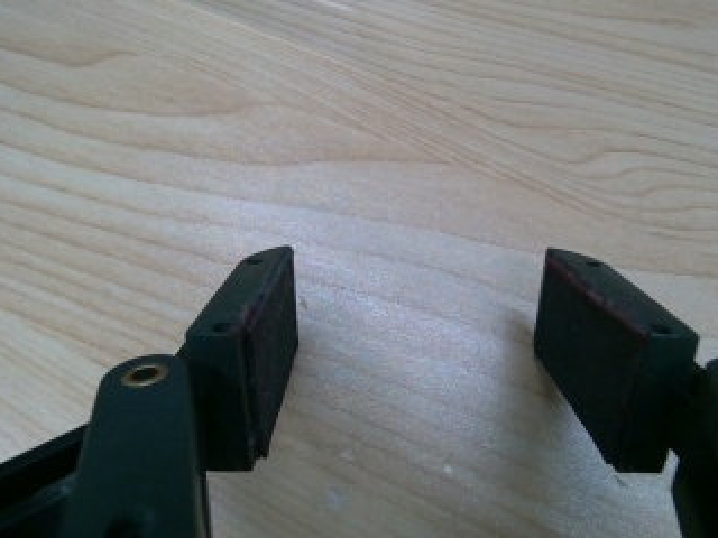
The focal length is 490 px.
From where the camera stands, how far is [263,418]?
0.073m

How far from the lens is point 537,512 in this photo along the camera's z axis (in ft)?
0.302

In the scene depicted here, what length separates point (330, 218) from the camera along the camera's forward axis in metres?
0.127

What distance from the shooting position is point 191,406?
59 mm

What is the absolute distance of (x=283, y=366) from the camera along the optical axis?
8.7cm

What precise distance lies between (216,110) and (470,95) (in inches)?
3.00

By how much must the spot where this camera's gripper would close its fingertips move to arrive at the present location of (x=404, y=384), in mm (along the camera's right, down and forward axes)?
(-3, 19, -7)

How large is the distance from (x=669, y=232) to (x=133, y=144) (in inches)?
5.81

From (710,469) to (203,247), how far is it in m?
0.109

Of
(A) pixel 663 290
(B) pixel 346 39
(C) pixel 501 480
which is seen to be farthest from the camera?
(B) pixel 346 39

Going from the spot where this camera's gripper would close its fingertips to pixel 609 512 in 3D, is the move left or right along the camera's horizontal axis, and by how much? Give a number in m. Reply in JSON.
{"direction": "right", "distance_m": 0.035}

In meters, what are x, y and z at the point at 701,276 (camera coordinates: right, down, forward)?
(0.085, 0.002, 0.117)

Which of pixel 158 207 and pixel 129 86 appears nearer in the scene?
pixel 158 207

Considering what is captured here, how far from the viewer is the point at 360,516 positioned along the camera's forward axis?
0.304 ft

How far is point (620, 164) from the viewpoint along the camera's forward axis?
0.134 metres

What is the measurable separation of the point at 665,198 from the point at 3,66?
0.660 ft

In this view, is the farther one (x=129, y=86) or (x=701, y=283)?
(x=129, y=86)

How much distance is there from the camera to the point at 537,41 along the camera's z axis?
0.159 meters

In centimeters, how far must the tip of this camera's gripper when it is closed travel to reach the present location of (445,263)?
1.3

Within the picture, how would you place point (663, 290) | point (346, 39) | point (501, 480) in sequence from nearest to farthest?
point (501, 480) < point (663, 290) < point (346, 39)

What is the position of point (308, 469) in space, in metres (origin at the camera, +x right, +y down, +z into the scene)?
(-0.010, 0.040, 0.097)

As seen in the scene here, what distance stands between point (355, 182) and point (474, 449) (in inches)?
2.88

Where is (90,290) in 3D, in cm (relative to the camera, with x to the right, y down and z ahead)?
(-6.3, 0.5, 11.8)

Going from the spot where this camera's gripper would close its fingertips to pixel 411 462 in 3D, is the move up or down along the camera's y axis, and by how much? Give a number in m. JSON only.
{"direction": "down", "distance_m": 0.032}

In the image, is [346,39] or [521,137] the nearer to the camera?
[521,137]

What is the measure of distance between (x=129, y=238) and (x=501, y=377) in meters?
0.096

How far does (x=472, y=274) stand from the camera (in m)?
0.118
